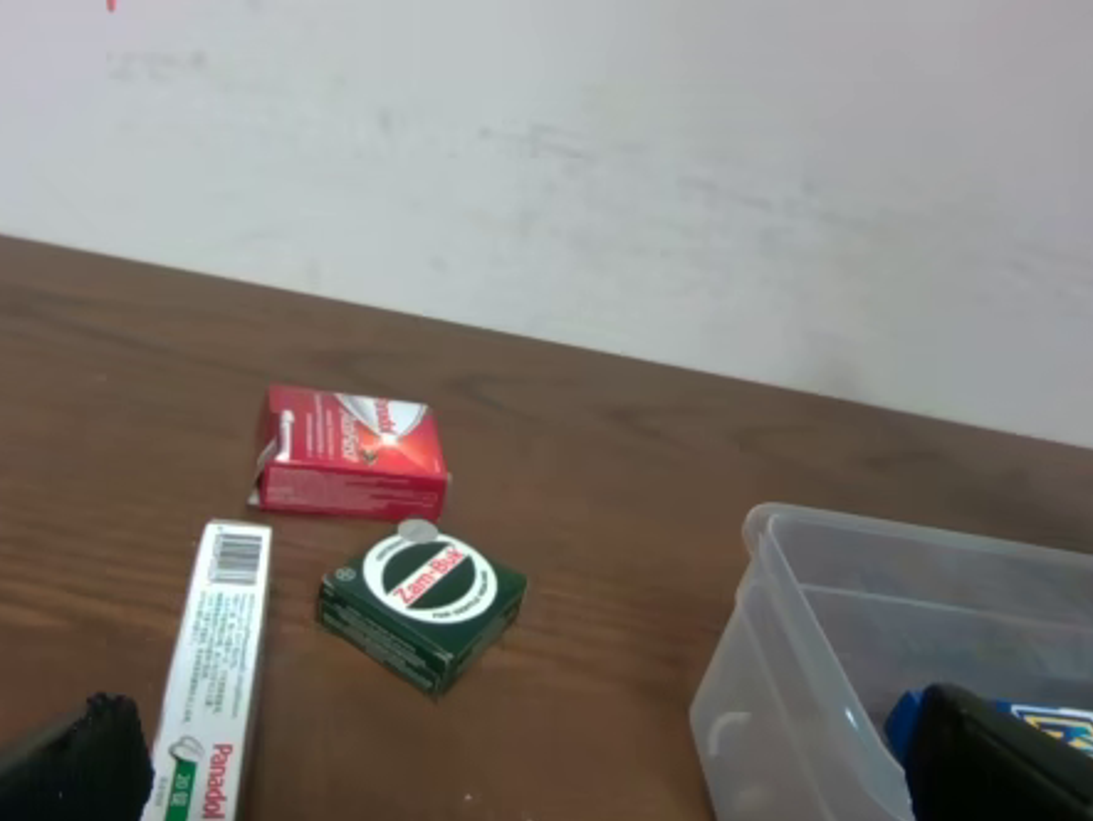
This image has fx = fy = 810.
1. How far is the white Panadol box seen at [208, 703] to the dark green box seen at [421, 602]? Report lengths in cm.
10.6 cm.
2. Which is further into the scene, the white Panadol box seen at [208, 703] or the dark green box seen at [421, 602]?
The dark green box.
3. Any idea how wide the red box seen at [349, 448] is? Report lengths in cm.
8.7 cm.
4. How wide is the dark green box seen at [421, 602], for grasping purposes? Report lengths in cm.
6.3 cm.
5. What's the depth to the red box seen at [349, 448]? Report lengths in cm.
38.5 cm.
